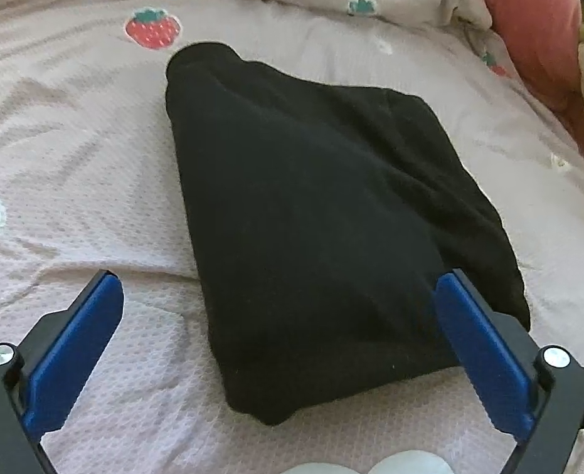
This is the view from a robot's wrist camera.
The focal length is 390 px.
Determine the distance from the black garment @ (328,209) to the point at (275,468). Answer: It comes to 14.1 cm.
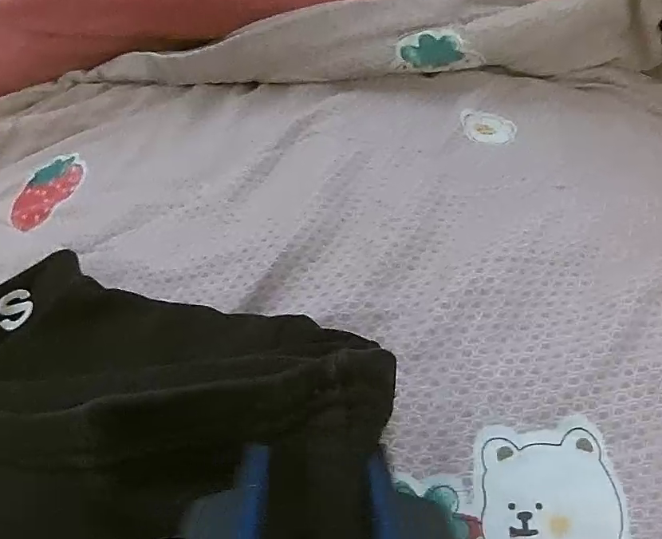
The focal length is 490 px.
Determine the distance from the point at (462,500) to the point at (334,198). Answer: It comes to 14.5 cm.
